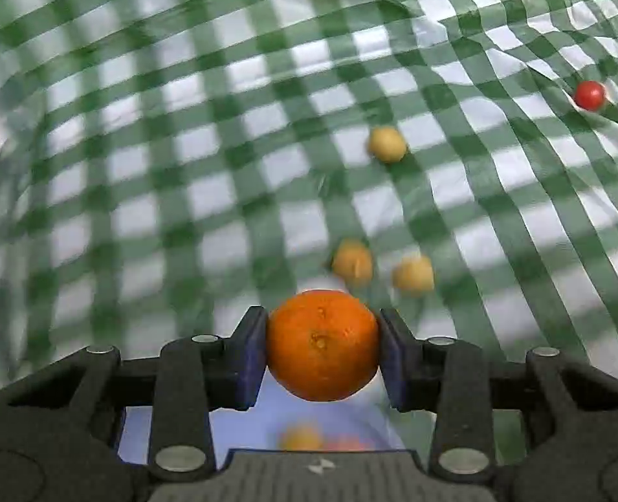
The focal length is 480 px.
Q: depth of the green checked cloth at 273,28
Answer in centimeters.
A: 42.4
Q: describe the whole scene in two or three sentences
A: a black two-fingered gripper holds an orange fruit over a table covered with a green and white checked cloth. three small yellowish round items lie on the cloth, and a small red one sits off to the right. below the gripper there's a pale bluish-purple dish or plate with some blurry yellow and pink things on it.
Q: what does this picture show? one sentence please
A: a black gripper is holding an orange fruit above a checked cloth with a few small round things scattered on it.
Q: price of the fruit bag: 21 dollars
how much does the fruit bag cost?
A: 21 dollars
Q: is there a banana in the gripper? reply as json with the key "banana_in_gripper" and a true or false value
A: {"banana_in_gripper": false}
